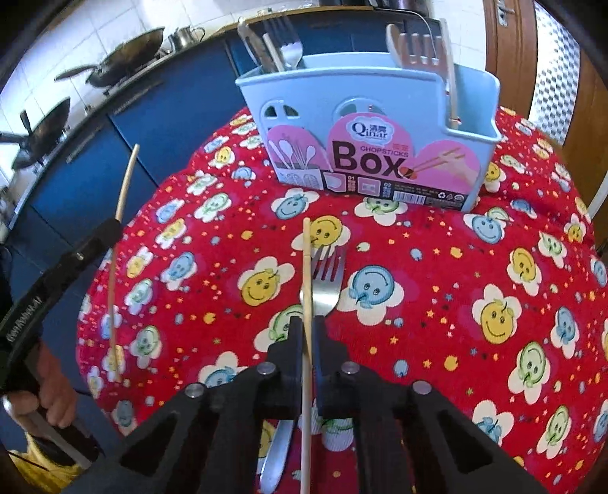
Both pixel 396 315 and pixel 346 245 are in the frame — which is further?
pixel 346 245

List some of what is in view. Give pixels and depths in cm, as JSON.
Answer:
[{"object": "red cloth", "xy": [436, 304], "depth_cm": 12.3}, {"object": "metal fork", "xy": [322, 281], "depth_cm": 14.7}]

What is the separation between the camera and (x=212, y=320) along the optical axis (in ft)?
0.50

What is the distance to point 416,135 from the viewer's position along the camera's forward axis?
0.12m

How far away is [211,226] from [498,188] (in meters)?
0.28

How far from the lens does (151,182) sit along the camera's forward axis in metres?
0.57

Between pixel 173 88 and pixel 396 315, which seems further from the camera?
pixel 173 88

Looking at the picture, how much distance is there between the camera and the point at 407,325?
0.12 meters

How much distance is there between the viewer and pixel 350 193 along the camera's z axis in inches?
7.35

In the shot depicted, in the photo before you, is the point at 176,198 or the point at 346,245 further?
the point at 176,198

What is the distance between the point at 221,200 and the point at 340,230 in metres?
0.13

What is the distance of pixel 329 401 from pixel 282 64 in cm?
22.9

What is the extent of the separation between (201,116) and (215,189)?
50.6cm

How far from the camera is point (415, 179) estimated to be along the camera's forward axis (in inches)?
5.85

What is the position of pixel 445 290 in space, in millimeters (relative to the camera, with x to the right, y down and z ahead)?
(87, 16, 125)

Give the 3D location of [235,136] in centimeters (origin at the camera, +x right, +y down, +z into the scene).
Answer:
(-10.2, -19.0, 29.8)

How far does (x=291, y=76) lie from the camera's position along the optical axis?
11.2 cm

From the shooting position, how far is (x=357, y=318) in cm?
13.1
